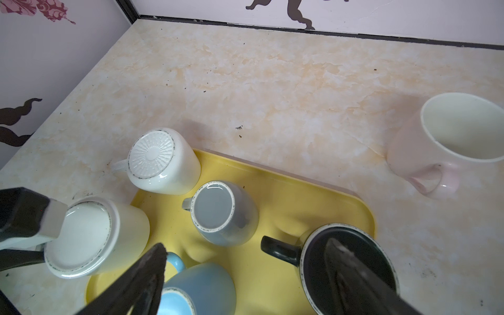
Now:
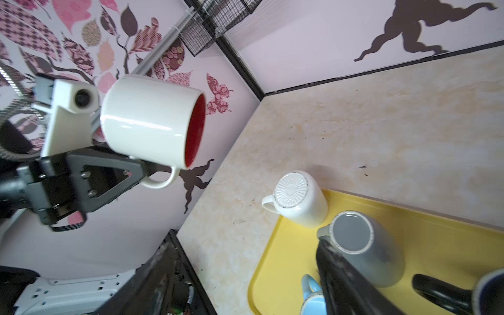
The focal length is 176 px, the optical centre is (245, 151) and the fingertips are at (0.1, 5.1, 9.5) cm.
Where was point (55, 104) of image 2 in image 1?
out of view
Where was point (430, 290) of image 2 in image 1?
[272, 252]
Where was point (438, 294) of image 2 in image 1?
[277, 254]
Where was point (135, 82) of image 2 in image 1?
out of view
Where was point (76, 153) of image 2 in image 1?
out of view
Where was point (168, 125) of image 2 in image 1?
out of view
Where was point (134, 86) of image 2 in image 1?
out of view
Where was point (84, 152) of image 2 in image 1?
out of view
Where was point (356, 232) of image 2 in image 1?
[218, 207]
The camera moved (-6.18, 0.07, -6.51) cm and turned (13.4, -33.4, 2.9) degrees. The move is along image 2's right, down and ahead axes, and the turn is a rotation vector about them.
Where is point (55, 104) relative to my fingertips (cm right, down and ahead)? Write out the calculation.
Same point in image 1: out of view, so can't triangulate
Depth by eye ≈ 18.4 cm
Right of the camera ≈ -19.9 cm
Down from the camera ≈ -4.6 cm
From the fingertips = (right, down, depth) - fingertips = (-19.9, -4.6, 18.4) - (0.1, 5.1, 9.5) = (-20.0, -9.7, 8.9) cm
Between the fingers? no
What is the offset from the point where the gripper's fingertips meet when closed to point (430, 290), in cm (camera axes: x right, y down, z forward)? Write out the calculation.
Same point in image 1: (272, 252)
Lens distortion: small
With the camera's turn undone = (272, 252) rotated by (-13.4, 33.4, -2.9) degrees = (443, 372)
Disparity in y = 372 - 290 = 82 px
Pixels from centre = 372 - 151 = 221 px
Depth = (focal length × move down - pixels from centre × move ahead) / disparity = (176 × 0.07 - 221 × (-6.51)) / 82 = (12.32 - (-1438.71)) / 82 = 1451.03 / 82 = 17.7 cm
Right of the camera ≈ 18.6 cm
Down from the camera ≈ 13.1 cm
From the fingertips = (right, down, depth) - fingertips = (18.6, 13.1, 17.7) - (0.1, 5.1, 9.5) = (18.5, 8.0, 8.2) cm
Between the fingers? no
